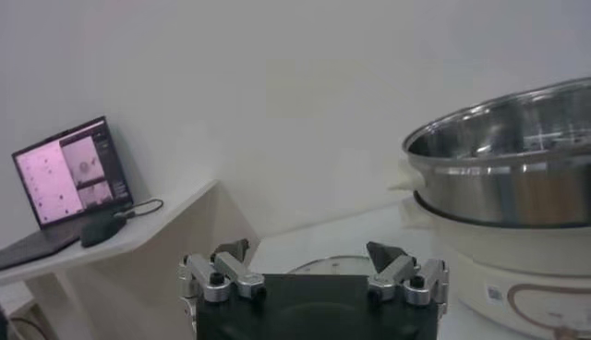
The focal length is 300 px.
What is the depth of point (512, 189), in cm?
27.5
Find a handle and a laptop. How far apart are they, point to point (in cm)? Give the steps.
Handle: at (409, 181), depth ≈ 37.5 cm
Laptop: at (68, 166), depth ≈ 87.0 cm
Gap across the image ≈ 80.0 cm
Depth gap = 87.0 - 37.5 = 49.5 cm
Total distance = √(gap across the image² + depth gap²) = √(80.0² + 49.5²) = 94.1 cm
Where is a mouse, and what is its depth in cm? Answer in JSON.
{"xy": [102, 229], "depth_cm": 58.0}
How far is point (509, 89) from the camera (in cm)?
64.8
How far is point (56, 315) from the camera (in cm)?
110.6
